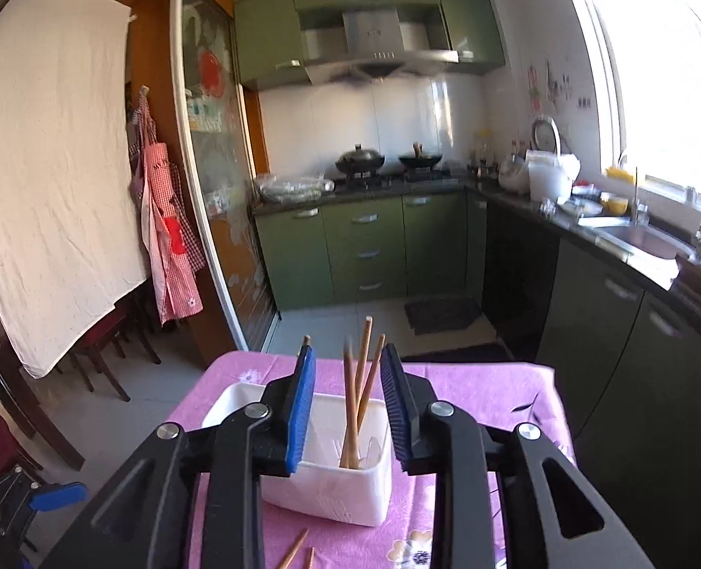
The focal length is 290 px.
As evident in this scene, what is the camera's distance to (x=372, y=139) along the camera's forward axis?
194.6 centimetres

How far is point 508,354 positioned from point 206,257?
5.076 feet

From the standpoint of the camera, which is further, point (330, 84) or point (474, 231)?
point (330, 84)

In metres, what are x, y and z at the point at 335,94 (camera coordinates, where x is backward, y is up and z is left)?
(-1.806, 1.380, 0.106)

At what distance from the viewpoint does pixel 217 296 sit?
1.218m

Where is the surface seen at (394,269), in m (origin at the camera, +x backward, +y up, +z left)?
(-1.827, 0.091, -0.273)

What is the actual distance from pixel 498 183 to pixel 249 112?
165.5cm

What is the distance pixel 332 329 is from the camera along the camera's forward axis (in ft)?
5.971

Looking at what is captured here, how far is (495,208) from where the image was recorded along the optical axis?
1.257 metres

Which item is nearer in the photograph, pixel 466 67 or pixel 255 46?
pixel 255 46

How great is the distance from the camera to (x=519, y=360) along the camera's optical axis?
118.1 centimetres

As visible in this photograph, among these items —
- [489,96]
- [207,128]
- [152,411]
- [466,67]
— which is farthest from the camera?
[489,96]

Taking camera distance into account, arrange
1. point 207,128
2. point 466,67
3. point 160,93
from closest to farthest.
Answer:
point 160,93 < point 207,128 < point 466,67

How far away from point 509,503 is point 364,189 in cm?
171.6

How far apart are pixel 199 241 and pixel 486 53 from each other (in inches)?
80.63

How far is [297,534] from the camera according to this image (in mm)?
223

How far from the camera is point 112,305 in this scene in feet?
2.788

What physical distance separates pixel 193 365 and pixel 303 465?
177.9 cm

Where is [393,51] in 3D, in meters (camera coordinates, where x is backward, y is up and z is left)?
(-1.327, 1.387, -0.262)

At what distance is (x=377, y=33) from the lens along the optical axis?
1358 millimetres

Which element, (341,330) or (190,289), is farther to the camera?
(341,330)

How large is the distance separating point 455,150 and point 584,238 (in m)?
1.600

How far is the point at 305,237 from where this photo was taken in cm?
172.1
